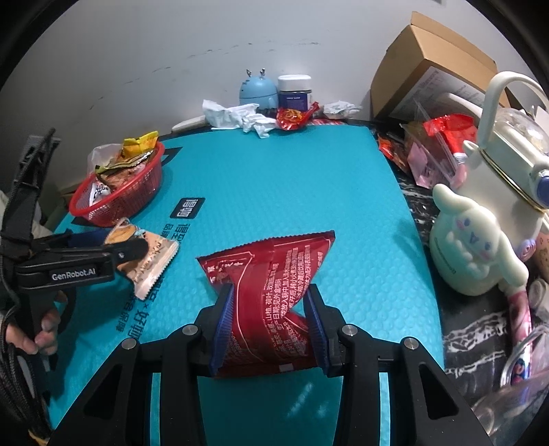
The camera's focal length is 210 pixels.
**Which would the camera see as farther away: the blue toy located at (257, 91) or the teal mat located at (292, 192)?**
It would be the blue toy.

**Which would the camera see as farther away: the red snack packet located at (275, 285) or the basket located at (137, 192)?**
It would be the basket.

**Which would the camera see as farther away: the jar located at (294, 89) or the orange packet located at (154, 261)?**
It would be the jar.

